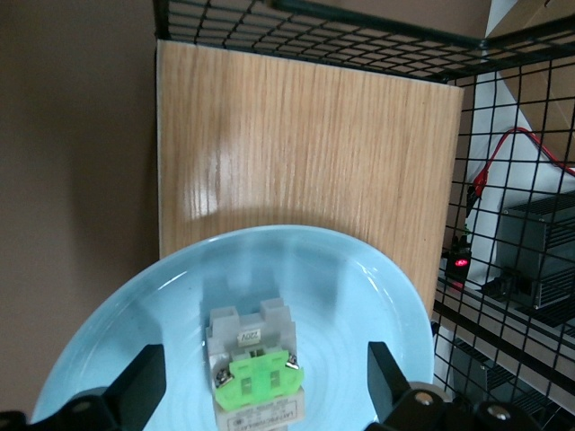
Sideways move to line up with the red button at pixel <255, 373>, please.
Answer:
left: 0.004 meters
